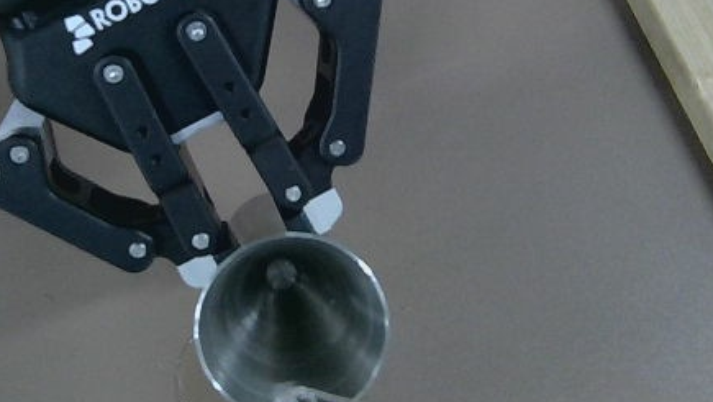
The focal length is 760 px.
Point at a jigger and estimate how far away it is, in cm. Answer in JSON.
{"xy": [292, 312], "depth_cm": 22.0}
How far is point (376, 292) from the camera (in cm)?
18.5
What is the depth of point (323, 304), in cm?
21.5
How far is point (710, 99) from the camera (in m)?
0.361
